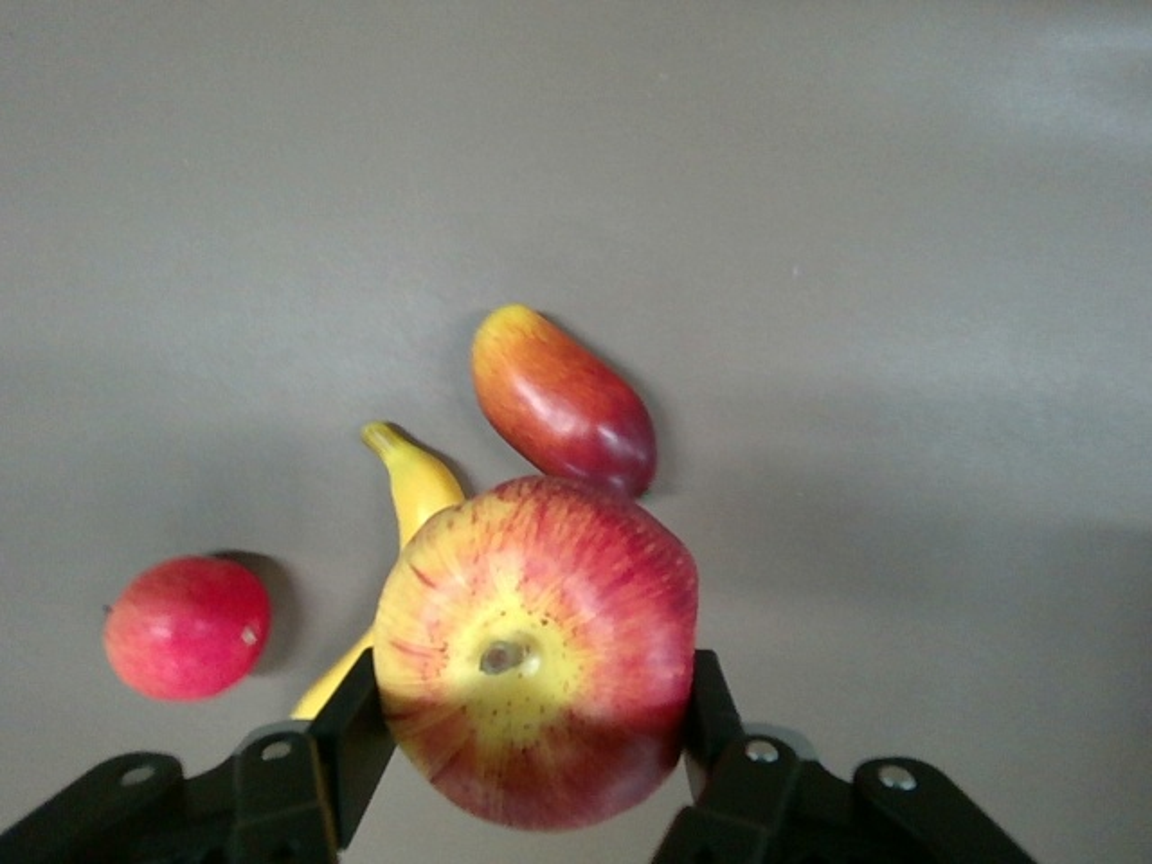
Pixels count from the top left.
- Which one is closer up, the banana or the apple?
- The apple.
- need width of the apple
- 63 millimeters.
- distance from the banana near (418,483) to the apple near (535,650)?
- 263 millimeters.
